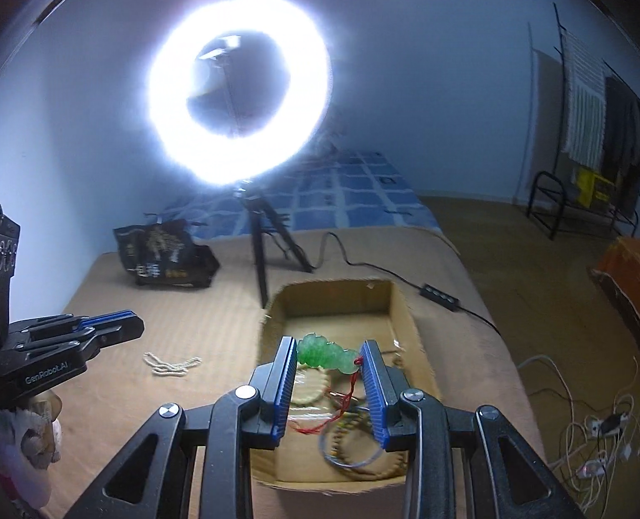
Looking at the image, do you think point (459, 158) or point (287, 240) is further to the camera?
point (459, 158)

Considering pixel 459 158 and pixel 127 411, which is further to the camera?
pixel 459 158

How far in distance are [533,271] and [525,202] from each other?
1034mm

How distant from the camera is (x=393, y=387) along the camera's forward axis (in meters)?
0.076

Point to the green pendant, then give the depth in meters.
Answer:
(325, 355), 0.110 meters

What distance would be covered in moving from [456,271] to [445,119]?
1.393m

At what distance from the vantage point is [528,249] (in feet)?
3.519

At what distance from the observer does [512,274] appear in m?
0.927

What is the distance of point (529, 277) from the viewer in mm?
902

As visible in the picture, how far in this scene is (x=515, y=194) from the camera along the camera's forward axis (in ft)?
5.087

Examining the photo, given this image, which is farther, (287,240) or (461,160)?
(461,160)

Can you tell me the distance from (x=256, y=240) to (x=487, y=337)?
393 mm

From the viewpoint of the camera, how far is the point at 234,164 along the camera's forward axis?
33.4 cm

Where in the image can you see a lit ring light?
(240, 93)

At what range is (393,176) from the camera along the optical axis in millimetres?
1011

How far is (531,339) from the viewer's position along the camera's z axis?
2.089 ft

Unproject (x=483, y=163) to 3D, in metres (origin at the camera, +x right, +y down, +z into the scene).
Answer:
(1.150, -0.708, 1.471)

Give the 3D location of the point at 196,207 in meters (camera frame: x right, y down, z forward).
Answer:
(-0.464, -0.200, 0.873)

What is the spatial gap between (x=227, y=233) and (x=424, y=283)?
505 mm
